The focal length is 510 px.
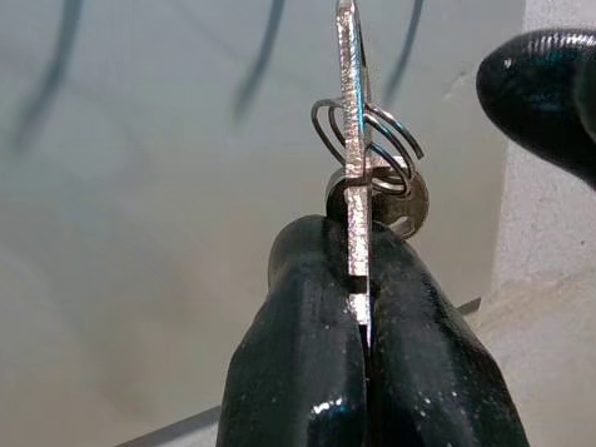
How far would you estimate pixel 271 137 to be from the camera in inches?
6.75

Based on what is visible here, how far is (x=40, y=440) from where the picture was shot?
16.2 cm

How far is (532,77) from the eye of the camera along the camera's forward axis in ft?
0.28

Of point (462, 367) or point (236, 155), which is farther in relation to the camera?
point (236, 155)

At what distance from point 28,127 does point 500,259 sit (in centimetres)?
23.9

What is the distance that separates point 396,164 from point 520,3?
0.17 metres

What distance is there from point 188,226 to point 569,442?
401 millimetres

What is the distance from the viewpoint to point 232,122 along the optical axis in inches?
6.39

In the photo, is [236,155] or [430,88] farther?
[430,88]

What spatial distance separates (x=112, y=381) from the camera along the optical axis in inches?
6.63

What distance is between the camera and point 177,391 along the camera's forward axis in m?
0.18

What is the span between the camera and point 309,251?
3.20 inches

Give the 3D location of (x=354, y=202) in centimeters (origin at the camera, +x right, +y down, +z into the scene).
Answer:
(0.9, -0.3, 7.4)

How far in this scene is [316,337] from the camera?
0.06 metres

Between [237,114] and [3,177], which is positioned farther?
[237,114]

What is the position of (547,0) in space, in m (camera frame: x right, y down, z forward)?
(0.123, -0.109, 0.234)

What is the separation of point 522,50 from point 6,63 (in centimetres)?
12.1
